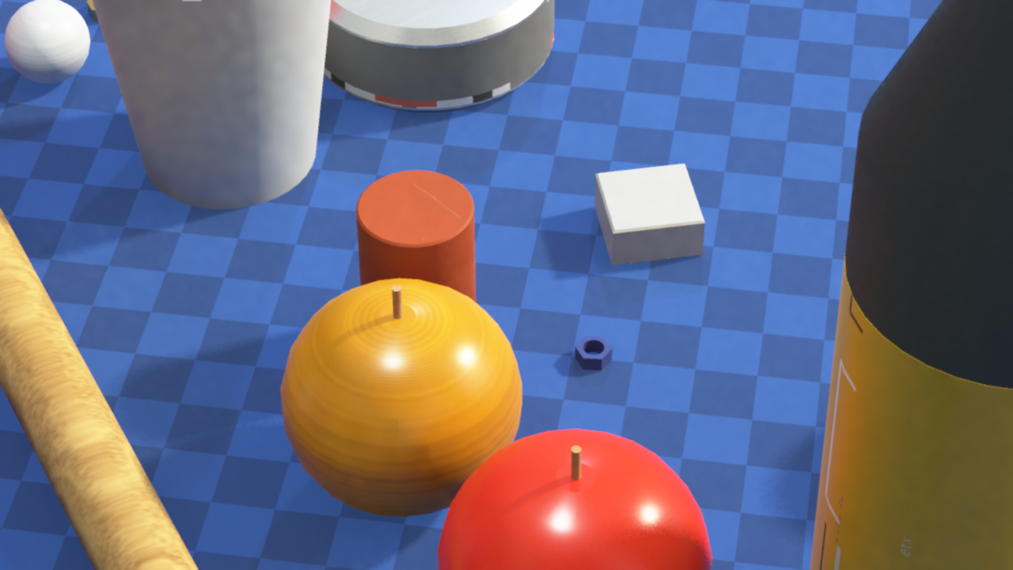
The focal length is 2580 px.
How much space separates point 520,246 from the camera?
2.665ft

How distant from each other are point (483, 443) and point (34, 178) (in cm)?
21.8

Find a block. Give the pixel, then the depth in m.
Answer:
(649, 214), 0.801 m

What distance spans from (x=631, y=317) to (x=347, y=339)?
0.12 meters

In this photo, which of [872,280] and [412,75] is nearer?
[872,280]

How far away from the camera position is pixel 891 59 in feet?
2.90

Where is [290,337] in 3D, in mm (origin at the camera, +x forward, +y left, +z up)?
(782, 65, -16)

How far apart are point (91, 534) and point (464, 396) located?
0.11 meters

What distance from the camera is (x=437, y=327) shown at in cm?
69.7

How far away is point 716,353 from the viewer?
0.78m

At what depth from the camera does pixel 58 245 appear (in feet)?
2.67

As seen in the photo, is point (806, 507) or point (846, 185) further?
point (846, 185)

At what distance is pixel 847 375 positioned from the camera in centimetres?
58.6

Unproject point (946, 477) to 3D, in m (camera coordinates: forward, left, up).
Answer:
(0.574, -0.098, -0.043)

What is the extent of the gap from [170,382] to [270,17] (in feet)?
0.37

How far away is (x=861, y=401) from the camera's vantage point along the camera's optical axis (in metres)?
0.58

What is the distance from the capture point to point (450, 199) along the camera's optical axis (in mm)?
746

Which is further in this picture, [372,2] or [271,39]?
[372,2]
